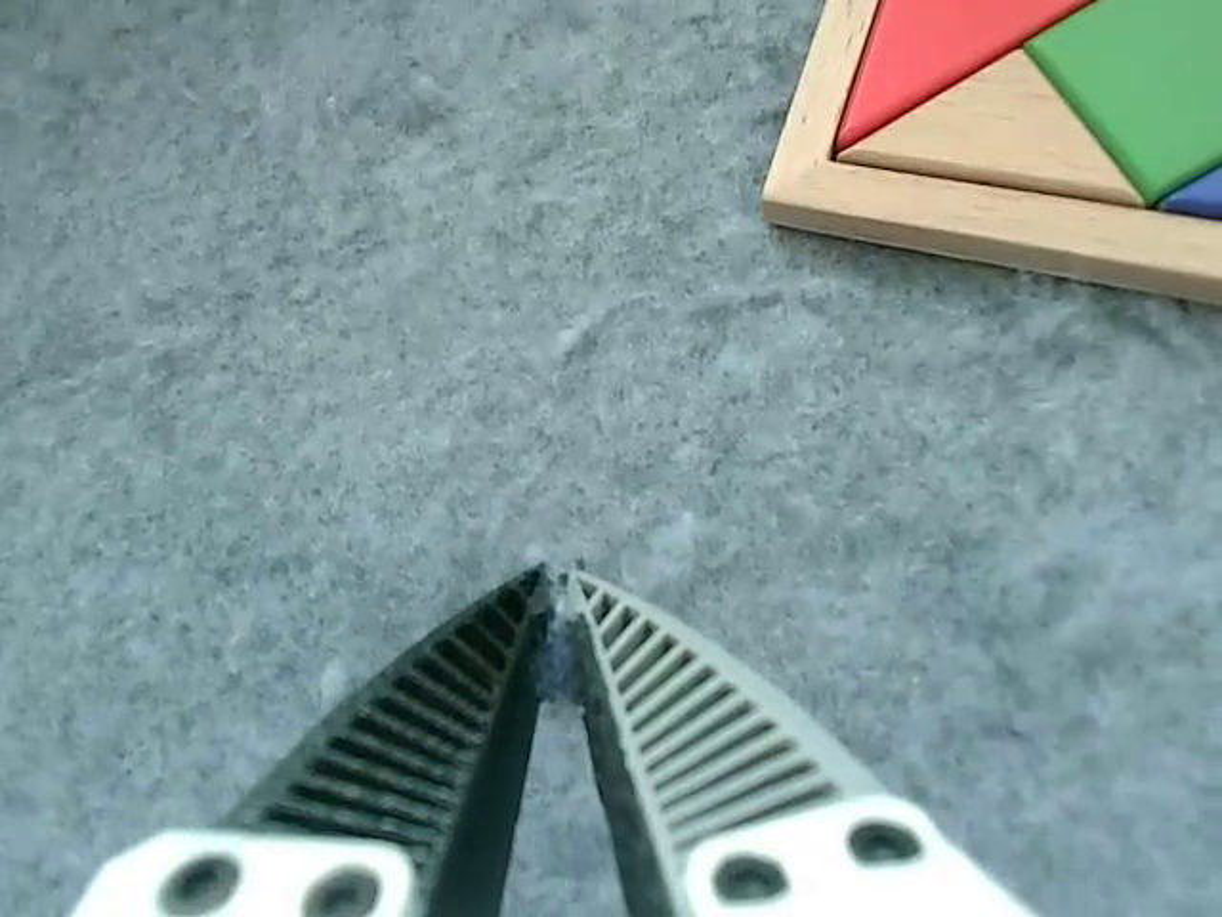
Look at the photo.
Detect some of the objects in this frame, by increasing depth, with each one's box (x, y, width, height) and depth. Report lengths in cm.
- blue puzzle block: [1159, 168, 63, 52], 13.4 cm
- green puzzle block: [1027, 0, 195, 204], 14.1 cm
- wooden tangram puzzle: [764, 0, 458, 304], 14.2 cm
- natural wood triangle block: [838, 50, 306, 156], 14.5 cm
- red triangle block: [836, 0, 256, 153], 15.3 cm

